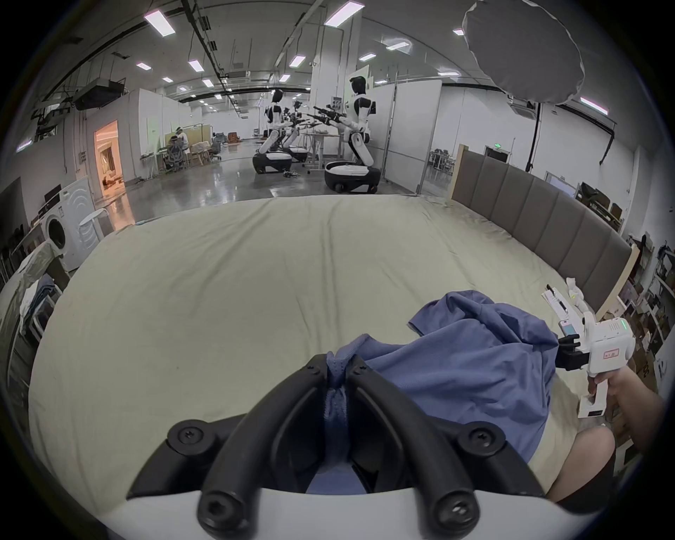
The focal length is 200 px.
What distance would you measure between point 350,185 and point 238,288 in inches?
91.19

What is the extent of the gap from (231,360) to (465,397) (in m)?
0.300

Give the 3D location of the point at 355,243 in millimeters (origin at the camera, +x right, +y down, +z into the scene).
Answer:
(48, -74, 527)

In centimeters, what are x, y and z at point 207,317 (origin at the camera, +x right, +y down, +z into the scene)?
(-22.4, 8.0, 28.9)

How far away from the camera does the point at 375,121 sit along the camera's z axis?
2958 millimetres

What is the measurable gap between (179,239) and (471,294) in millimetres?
790

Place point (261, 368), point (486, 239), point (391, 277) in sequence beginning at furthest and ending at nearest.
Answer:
1. point (486, 239)
2. point (391, 277)
3. point (261, 368)

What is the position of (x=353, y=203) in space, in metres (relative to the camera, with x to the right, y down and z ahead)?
(0.067, -0.280, 0.796)

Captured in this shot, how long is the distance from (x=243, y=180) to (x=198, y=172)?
2.353 m

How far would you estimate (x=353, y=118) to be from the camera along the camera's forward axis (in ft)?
6.397

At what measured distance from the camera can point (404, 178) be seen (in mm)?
2794

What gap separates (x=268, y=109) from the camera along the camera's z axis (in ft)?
8.345

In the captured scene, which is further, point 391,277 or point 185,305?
point 391,277

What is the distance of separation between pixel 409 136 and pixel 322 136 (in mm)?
1550

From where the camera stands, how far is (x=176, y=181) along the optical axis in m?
3.293

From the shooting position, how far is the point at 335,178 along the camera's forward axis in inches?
91.38

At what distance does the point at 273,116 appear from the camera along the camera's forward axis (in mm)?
2606

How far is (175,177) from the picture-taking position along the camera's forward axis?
12.068ft

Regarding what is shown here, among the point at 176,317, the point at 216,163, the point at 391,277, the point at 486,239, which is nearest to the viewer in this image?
the point at 176,317

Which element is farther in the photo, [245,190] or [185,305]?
[245,190]

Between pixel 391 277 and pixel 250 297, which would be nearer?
pixel 250 297

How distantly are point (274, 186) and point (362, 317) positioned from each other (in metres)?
2.802

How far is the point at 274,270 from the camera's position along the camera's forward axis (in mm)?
407
